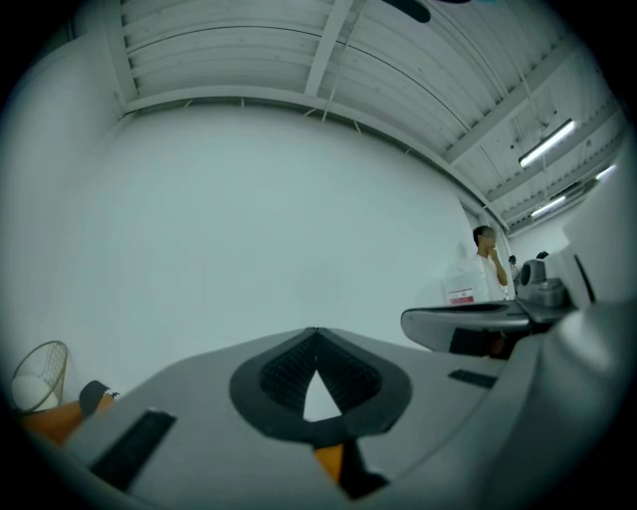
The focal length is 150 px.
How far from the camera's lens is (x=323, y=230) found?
69.6cm

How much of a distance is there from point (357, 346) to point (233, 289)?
0.549m

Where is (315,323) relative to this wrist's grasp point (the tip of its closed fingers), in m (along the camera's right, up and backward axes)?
(-0.018, -0.207, -0.435)

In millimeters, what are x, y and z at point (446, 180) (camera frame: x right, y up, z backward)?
(1632, 945, -1448)

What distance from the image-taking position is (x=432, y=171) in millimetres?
1379

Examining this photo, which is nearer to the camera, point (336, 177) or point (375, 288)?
point (375, 288)

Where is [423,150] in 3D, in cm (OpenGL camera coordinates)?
(113.6, 112.2, -122.6)

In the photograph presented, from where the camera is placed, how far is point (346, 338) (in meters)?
0.088

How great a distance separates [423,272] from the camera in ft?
2.613

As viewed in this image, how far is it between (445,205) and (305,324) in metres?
1.646

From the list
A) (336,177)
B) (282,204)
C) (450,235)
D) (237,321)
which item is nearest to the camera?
(237,321)

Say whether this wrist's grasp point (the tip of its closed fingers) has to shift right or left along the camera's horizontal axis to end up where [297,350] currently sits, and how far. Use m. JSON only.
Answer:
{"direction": "left", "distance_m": 0.020}

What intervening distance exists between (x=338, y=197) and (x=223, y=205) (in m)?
0.583

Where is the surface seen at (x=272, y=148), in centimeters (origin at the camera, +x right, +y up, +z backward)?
(-27.7, 64.9, -78.7)

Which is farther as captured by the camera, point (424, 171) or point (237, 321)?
point (424, 171)

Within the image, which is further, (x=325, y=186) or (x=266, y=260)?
(x=325, y=186)

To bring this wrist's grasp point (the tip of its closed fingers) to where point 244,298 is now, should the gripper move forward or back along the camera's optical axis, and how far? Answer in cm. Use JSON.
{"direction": "forward", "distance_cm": 39.8}

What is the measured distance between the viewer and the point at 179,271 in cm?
45.6

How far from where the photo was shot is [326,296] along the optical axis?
59.6cm

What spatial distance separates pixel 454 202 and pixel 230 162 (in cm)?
210.7

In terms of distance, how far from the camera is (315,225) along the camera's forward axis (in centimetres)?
69.1

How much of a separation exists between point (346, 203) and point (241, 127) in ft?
3.024

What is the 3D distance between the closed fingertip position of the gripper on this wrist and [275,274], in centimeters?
49.3

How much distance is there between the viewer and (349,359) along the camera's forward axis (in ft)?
0.225

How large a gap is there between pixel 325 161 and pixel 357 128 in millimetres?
698

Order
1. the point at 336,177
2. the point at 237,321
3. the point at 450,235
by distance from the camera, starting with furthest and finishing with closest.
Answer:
the point at 450,235 → the point at 336,177 → the point at 237,321

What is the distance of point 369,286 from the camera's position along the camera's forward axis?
2.178 feet
